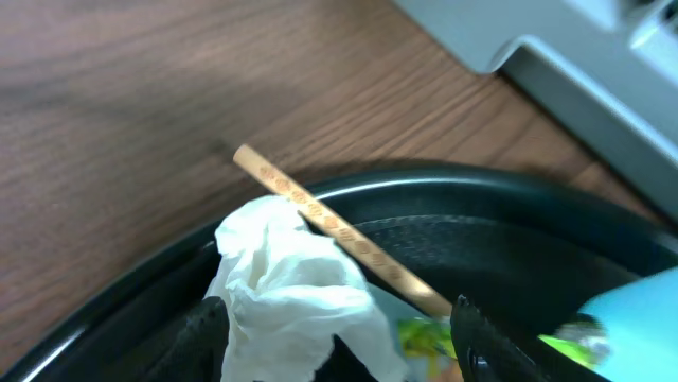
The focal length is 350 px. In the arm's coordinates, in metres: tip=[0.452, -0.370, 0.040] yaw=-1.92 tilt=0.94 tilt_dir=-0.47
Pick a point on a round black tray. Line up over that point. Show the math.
Round black tray: pixel (512, 240)
Where the gripper would land: (338, 313)
Error right in the image ≈ 0.086 m
Error up in the image ≈ 0.039 m
Image right, in the arm's axes = (cos(yaw), sin(yaw)) = (cos(-1.92), sin(-1.92)) = (-0.342, -0.940)
Image up, in the arm's axes = (-sin(yaw), cos(yaw)) = (0.940, -0.342)
Move = error right * image right + error up * image up = 0.086 * (-0.342, -0.940) + 0.039 * (0.940, -0.342) = (0.007, -0.094) m
New position = tip + move = (0.452, -0.370) + (0.007, -0.094) = (0.459, -0.464) m
Distance to move = sqrt(0.007^2 + (-0.094)^2) = 0.094 m
Lined up before moving (within 0.02 m)? 0.094 >= 0.02, so no
